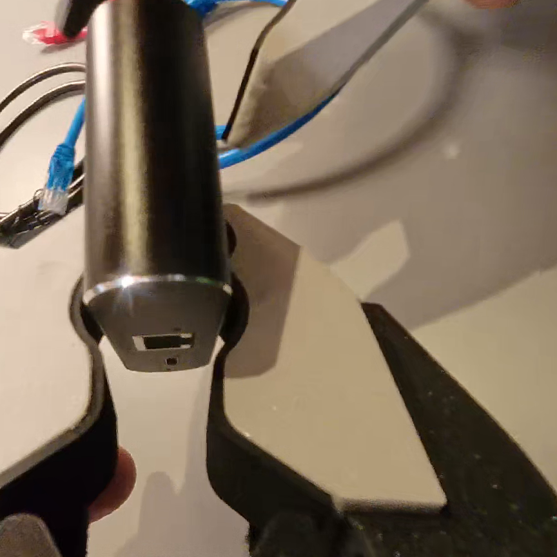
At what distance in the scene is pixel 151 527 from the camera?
15.9cm

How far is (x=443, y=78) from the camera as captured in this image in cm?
21.6

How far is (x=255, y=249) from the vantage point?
0.109 meters

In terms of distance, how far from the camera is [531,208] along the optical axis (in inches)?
7.06

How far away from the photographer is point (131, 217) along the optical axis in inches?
2.64

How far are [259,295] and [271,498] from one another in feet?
0.120

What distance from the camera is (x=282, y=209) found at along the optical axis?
20.7 cm

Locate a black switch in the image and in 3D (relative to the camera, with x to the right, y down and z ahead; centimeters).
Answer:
(151, 144), at (-1.9, -1.9, 7.1)

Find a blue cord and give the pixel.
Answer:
[60, 167]

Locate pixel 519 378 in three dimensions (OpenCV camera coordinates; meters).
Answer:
(0.059, 0.025, 0.156)

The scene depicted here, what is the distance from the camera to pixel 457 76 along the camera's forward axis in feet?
0.704

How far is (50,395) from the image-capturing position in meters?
0.071

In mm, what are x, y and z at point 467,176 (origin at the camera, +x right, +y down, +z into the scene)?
(59, -35, 191)

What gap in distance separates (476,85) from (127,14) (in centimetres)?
16.4

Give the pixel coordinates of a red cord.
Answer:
(44, 33)
